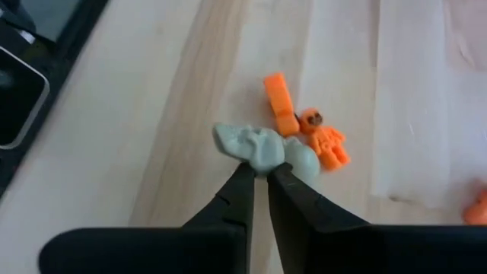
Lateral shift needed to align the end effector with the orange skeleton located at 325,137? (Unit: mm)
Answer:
right 32
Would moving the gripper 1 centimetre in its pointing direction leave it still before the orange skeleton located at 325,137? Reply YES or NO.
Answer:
YES
